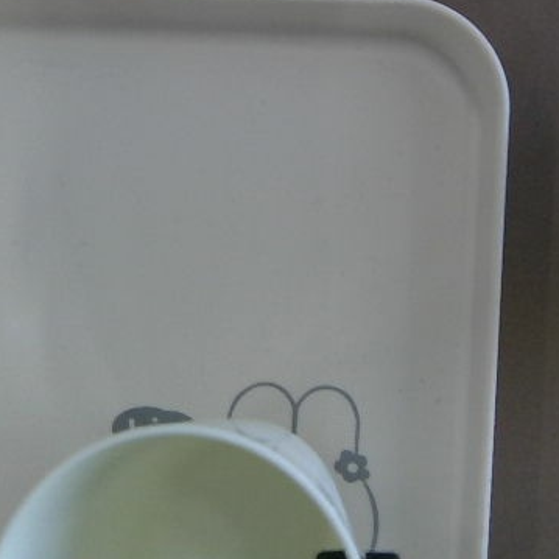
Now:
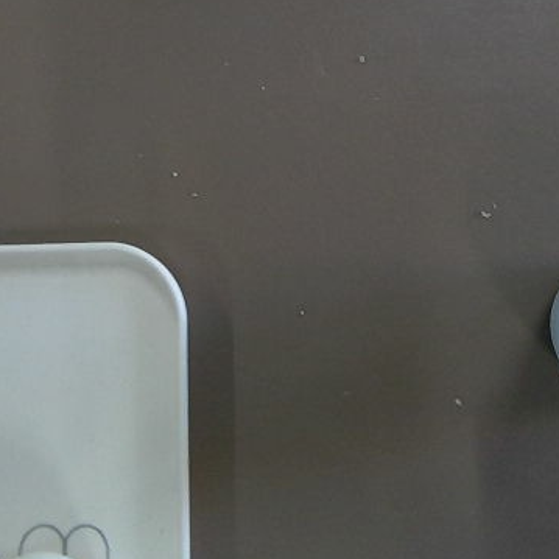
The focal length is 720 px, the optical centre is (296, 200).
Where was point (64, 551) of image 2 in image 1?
[293, 423]
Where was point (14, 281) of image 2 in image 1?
[244, 51]
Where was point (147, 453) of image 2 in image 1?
[424, 295]
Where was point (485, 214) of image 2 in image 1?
out of view
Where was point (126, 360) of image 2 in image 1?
[402, 167]
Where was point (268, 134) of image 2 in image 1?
out of view
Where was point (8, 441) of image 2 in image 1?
[221, 267]
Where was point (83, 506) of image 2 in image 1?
[325, 362]
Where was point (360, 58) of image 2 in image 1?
out of view
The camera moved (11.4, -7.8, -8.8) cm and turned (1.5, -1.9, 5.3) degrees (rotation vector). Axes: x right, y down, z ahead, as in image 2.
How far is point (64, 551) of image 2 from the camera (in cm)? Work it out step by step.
Same point in image 1: (293, 423)
Lens distortion: small
With the camera's turn undone = (293, 423) rotated by (-1.5, 1.9, -5.3) degrees = (339, 442)
Shift in x = 339 - 64 = 275 px
Pixels from centre = 339 - 296 = 43 px
Depth = (focal length * move right - pixels from centre * move ahead) / shift = (720 * 11.4 - 43 * (-8.8)) / 275 = (8208 - (-378.4)) / 275 = 8586.4 / 275 = 31.2 cm
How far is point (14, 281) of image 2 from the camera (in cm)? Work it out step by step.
Same point in image 1: (244, 51)
Lens distortion: small
With the camera's turn undone = (244, 51) rotated by (-1.5, 1.9, -5.3) degrees = (256, 75)
Shift in x = 256 - 14 = 242 px
Pixels from centre = 256 - 296 = -40 px
Depth = (focal length * move right - pixels from centre * move ahead) / shift = (720 * 11.4 - (-40) * (-8.8)) / 242 = (8208 - 352) / 242 = 7856 / 242 = 32.5 cm
